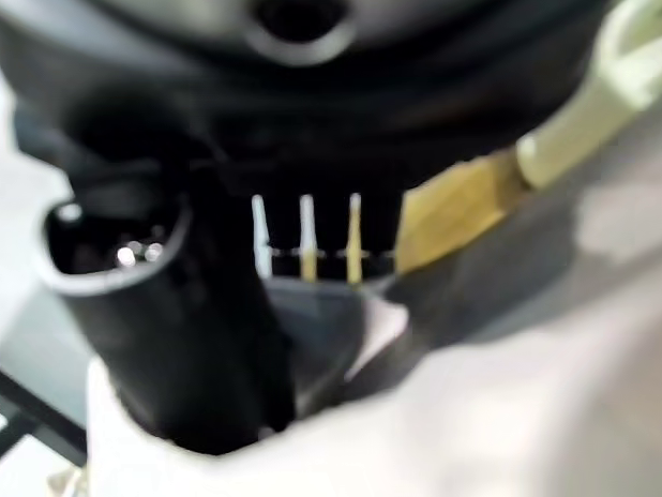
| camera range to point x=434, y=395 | 0.068 m |
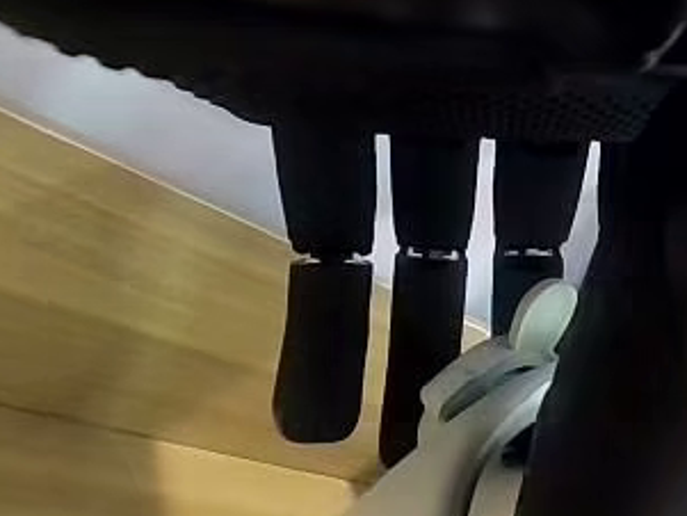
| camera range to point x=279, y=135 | 0.134 m |
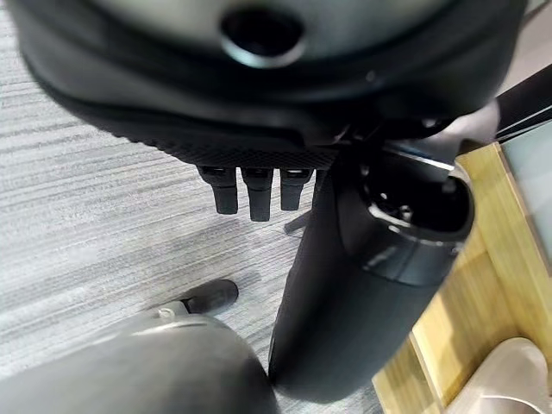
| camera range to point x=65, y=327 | 0.461 m |
